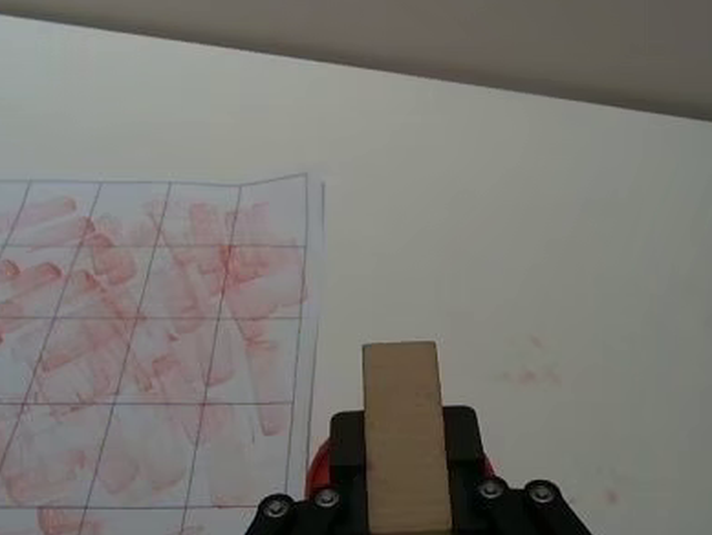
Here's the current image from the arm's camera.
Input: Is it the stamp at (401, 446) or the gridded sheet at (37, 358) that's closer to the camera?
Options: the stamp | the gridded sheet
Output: the stamp
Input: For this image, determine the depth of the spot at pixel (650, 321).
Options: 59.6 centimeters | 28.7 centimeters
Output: 28.7 centimeters
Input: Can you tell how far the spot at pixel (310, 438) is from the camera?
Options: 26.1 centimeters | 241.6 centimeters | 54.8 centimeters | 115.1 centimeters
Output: 26.1 centimeters
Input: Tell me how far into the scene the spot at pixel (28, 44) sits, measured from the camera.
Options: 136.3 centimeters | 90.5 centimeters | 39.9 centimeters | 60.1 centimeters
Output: 39.9 centimeters
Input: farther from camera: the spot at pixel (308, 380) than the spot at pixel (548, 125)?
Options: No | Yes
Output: No
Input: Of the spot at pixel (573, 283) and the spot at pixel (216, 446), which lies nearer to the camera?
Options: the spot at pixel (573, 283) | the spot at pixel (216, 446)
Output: the spot at pixel (216, 446)
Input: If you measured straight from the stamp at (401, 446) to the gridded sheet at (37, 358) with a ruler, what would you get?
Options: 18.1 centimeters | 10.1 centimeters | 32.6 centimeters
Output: 18.1 centimeters
